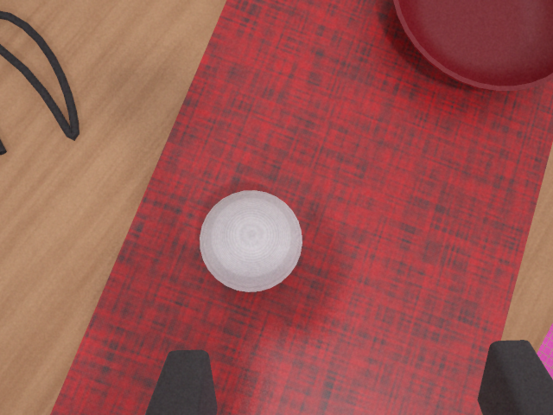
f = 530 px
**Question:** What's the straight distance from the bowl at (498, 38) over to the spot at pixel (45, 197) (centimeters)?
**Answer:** 29.2 cm

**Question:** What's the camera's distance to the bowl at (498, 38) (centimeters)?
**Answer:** 33.3 cm

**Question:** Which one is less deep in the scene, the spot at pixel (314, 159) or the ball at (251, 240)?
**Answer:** the ball at (251, 240)

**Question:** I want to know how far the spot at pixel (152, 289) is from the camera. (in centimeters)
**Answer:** 29.9 cm

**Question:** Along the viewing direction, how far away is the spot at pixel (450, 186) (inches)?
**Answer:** 12.5 in

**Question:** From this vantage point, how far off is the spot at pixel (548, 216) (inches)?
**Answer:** 12.6 in

